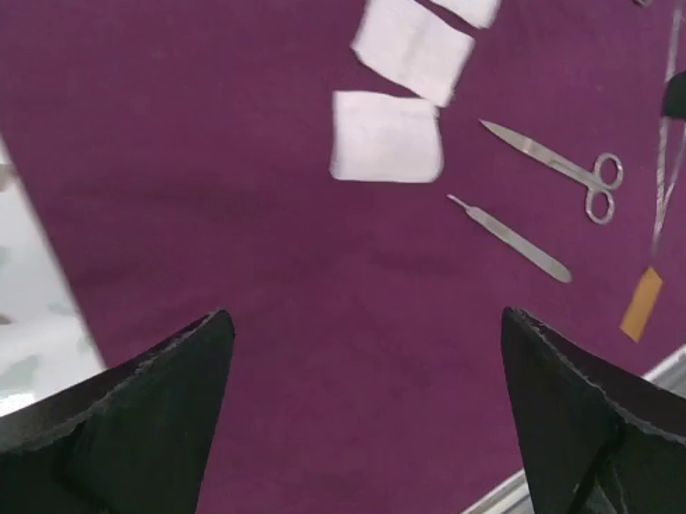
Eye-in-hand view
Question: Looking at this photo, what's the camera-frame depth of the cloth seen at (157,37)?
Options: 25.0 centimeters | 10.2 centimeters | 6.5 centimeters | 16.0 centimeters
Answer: 25.0 centimeters

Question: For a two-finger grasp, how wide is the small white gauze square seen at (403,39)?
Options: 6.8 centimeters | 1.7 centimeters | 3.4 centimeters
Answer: 6.8 centimeters

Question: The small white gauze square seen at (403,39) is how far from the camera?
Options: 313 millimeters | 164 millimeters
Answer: 313 millimeters

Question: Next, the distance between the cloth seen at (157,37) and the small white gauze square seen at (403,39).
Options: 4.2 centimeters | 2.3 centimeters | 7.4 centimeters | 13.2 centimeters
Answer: 13.2 centimeters

